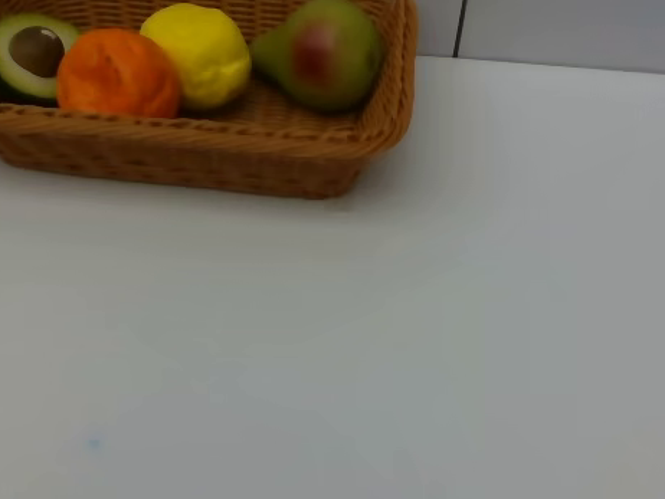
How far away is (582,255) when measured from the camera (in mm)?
509

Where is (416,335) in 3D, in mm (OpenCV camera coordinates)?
(44, 46, 458)

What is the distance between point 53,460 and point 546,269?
285mm

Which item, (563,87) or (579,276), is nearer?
(579,276)

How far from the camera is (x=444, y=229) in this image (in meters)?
0.521

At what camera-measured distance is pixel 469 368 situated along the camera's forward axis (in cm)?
44.3

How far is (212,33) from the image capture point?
0.556 m

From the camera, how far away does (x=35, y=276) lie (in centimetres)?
47.8

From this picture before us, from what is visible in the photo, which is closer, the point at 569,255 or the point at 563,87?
the point at 569,255

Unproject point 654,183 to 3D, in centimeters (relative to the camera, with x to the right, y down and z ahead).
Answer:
(20.2, -4.1, 56.1)

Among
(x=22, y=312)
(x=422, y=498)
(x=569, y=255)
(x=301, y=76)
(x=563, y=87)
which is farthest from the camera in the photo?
(x=563, y=87)

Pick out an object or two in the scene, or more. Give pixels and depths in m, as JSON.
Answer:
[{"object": "halved avocado", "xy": [30, 55], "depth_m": 0.537}, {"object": "pear", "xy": [318, 52], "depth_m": 0.550}, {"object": "light orange-tan basket", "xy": [186, 163], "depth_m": 0.508}, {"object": "lemon", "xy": [196, 55], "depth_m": 0.549}]

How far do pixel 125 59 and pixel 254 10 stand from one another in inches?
5.31

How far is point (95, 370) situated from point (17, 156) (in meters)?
0.167

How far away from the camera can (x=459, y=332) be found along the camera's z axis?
46.1cm

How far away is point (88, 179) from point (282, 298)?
0.522 ft

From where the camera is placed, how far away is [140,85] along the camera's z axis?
0.517 metres

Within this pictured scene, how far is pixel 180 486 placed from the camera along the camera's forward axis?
0.385 meters
